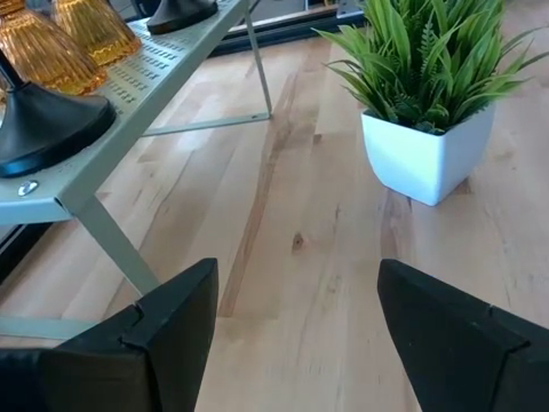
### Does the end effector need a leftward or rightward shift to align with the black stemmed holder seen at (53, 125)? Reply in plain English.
Relative to the gripper, the black stemmed holder seen at (53, 125) is on the left.

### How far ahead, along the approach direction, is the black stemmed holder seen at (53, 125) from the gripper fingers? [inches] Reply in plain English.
The axial distance from the jaws to the black stemmed holder seen at (53, 125) is 3.1 inches.

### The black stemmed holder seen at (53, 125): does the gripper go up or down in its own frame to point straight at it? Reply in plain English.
For pointing at the black stemmed holder seen at (53, 125), the required vertical shift in the end effector's frame is up.

